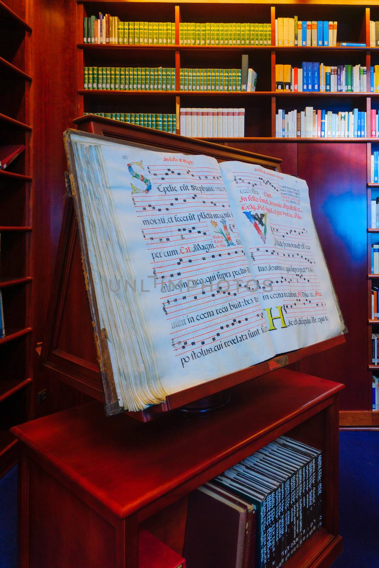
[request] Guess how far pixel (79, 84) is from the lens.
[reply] 3.55 m
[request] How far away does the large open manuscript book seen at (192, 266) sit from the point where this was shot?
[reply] 1.26 m
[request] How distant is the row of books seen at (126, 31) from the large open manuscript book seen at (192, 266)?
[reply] 3.04 m
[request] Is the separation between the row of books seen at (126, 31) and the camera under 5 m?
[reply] yes
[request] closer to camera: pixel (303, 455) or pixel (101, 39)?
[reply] pixel (303, 455)
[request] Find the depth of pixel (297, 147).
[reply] 3.61 m
